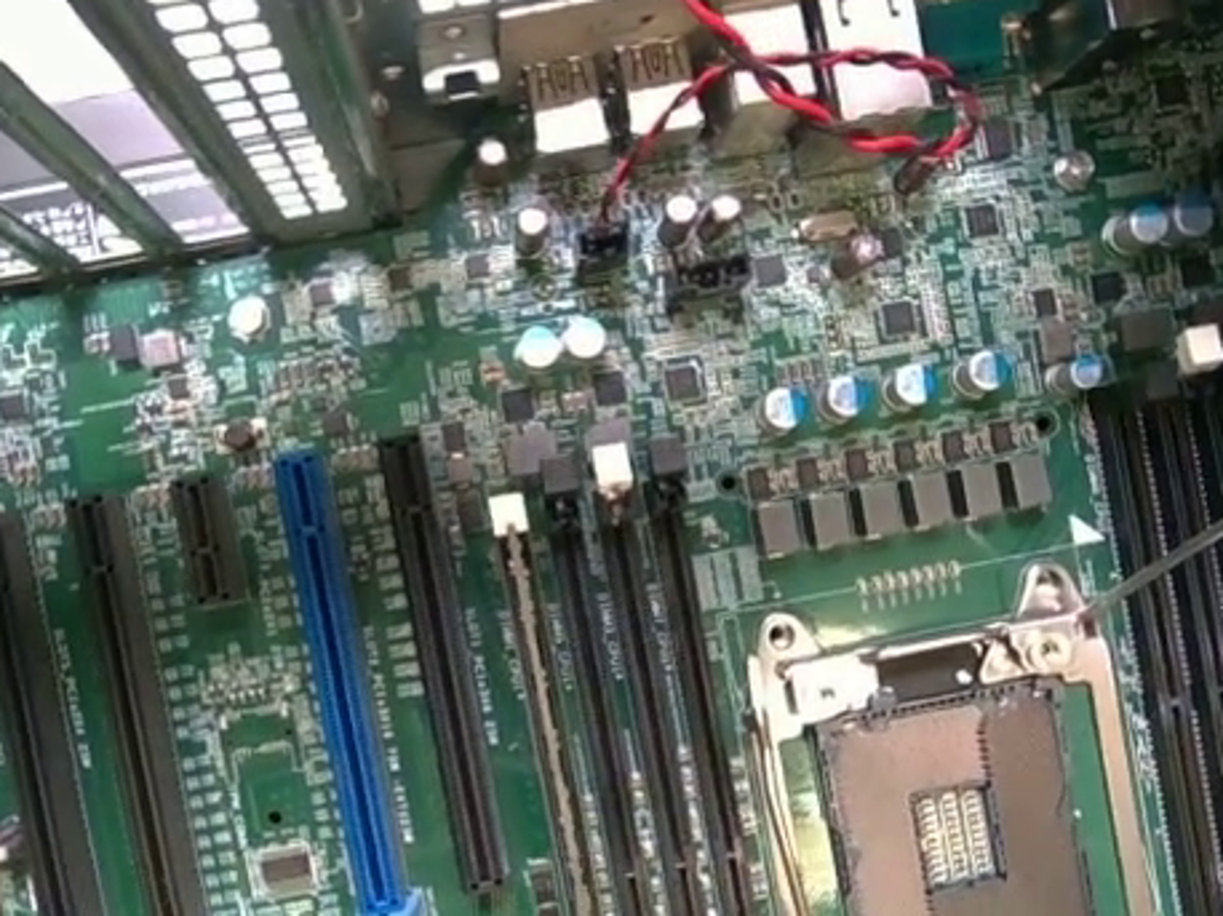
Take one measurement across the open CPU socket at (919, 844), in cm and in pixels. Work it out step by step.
Physical size ≈ 7.8 cm
Endpoints: (771, 870), (1137, 806)
Size in pixels = √((1137 − 771)² + (870 − 806)²) = 372 px
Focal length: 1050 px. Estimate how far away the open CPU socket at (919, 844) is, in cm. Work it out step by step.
Depth = focal length × physical size ÷ size in pixels = 1050 × 7.8 ÷ 372 = 22.0 cm
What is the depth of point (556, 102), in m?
0.197
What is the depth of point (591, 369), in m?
0.214
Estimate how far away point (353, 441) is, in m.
0.213
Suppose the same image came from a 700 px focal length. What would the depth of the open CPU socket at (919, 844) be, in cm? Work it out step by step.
Depth = focal length × physical size ÷ size in pixels = 700 × 7.8 ÷ 372 = 14.7 cm
